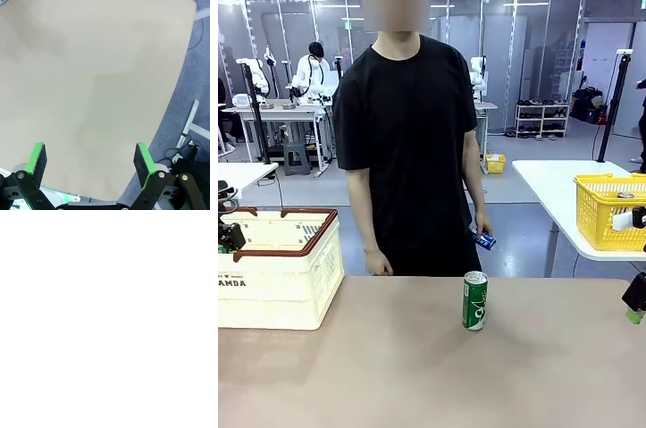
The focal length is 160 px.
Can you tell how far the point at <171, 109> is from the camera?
Looks like 133.4 centimetres.
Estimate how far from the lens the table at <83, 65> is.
The depth is 31.0 centimetres.
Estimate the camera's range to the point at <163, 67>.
About 34.1 centimetres from the camera.
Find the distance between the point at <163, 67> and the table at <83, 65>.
Around 17.7 centimetres.
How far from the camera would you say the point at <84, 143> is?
It's 34.0 centimetres away.
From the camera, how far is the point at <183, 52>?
Approximately 34.5 centimetres.
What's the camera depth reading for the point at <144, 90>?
About 34.3 centimetres.
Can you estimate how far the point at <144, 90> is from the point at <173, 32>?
About 16.0 centimetres apart.
